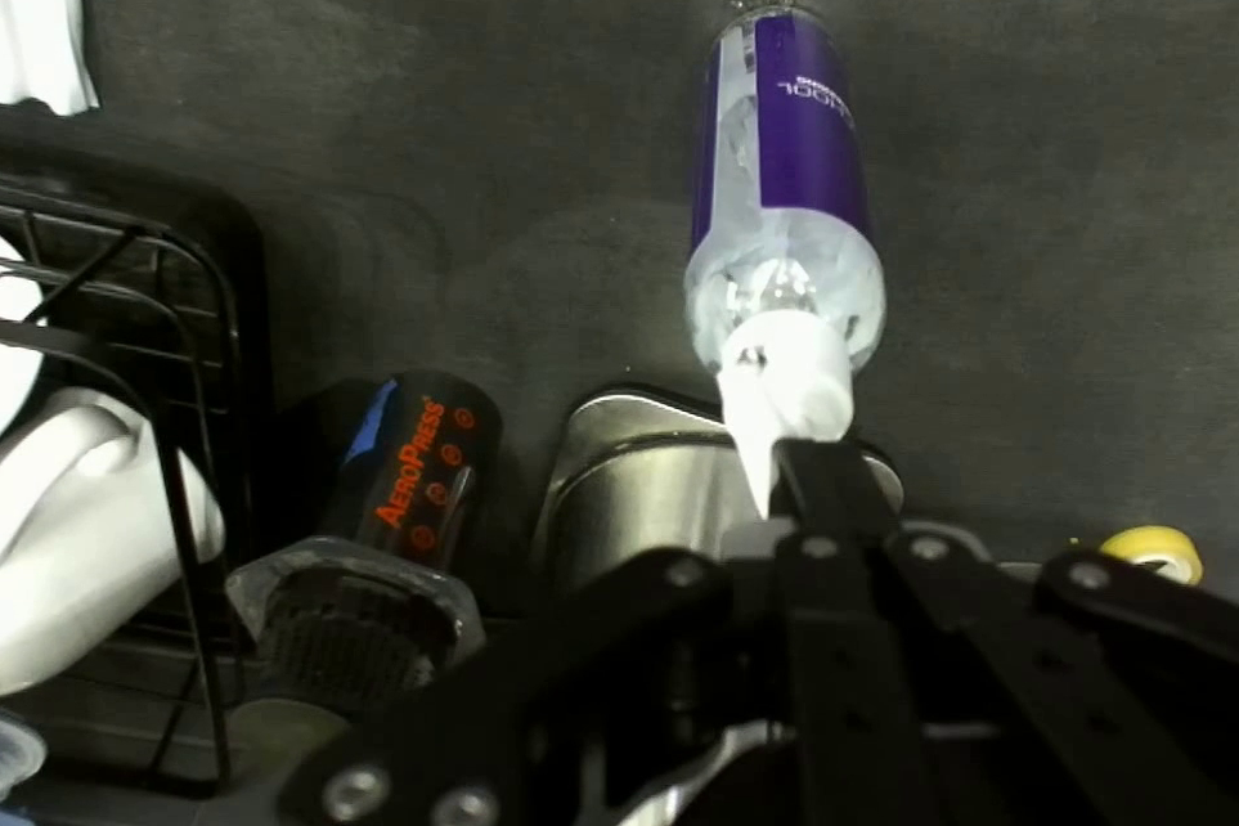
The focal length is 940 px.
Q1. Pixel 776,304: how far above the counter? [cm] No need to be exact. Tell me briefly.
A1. Measured up from the counter, pixel 776,304 is at 16 cm.

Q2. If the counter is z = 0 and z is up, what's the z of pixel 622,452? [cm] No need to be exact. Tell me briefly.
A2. Pixel 622,452 is 2 cm above the counter.

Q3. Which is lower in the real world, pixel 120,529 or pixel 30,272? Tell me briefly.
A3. Of pixel 120,529 and pixel 30,272, pixel 30,272 is lower.

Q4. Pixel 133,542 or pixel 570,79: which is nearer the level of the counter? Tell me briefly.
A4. The one that's lower is pixel 570,79.

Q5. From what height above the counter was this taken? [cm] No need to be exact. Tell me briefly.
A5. The lens's height over the counter is 32 cm.

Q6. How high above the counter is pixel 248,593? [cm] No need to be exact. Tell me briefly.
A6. Pixel 248,593 is 12 cm above the counter.

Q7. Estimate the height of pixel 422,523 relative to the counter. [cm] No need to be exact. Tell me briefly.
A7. Measured up from the counter, pixel 422,523 is at 9 cm.

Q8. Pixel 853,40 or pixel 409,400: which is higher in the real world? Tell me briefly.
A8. Of pixel 853,40 and pixel 409,400, pixel 409,400 is higher.

